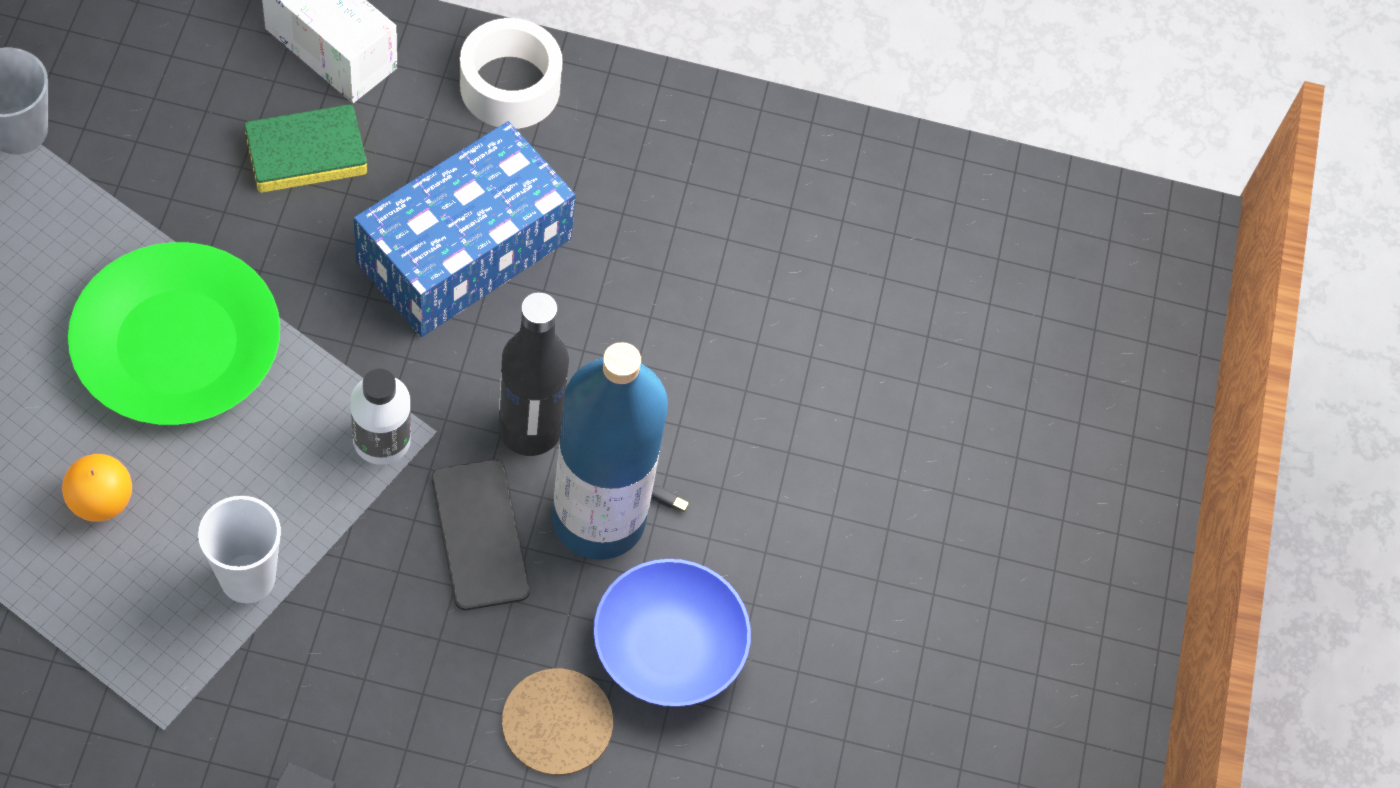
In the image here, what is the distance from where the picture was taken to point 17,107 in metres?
2.330

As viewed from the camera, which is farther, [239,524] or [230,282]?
[230,282]

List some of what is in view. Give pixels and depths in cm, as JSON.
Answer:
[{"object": "bowl", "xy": [672, 632], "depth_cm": 214.7}]

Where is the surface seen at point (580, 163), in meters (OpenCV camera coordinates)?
(-0.120, -0.232, 2.373)

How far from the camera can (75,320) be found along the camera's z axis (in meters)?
2.208

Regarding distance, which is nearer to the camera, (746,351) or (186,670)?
(186,670)

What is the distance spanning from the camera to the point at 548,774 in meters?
2.078

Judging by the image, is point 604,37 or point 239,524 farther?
point 604,37

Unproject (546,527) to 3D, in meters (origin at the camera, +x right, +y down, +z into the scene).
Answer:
(-0.142, 0.124, 2.187)

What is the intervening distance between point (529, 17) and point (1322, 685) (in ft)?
4.420

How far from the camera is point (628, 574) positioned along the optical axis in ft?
6.997

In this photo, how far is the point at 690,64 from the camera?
2442 millimetres

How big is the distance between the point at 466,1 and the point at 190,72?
2.815ft

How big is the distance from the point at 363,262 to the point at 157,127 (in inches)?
10.38

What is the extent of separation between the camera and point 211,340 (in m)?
2.233

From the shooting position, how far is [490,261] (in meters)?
2.240

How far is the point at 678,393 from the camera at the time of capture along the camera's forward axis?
7.429ft

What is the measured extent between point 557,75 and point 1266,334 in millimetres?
740
